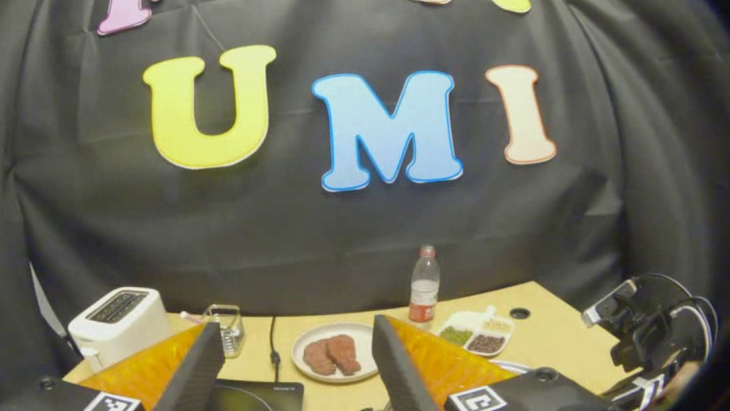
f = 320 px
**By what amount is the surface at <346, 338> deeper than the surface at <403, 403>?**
543 mm

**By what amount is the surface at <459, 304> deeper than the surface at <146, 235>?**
122 mm

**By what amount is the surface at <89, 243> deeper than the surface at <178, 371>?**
543 mm

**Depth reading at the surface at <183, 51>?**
621 mm

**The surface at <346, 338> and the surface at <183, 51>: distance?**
884 mm

